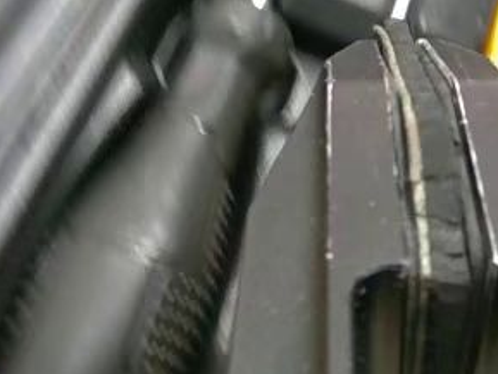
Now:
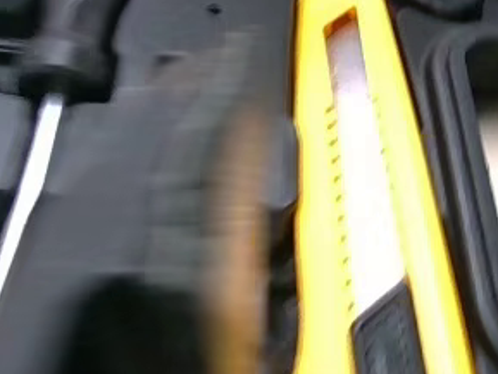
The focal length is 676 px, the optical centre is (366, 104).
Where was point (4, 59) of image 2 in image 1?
out of view
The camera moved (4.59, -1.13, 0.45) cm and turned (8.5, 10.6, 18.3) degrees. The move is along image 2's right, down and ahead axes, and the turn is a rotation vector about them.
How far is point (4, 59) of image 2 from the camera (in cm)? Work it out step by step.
Match in image 1: out of view, so can't triangulate
Depth ≈ 16.1 cm
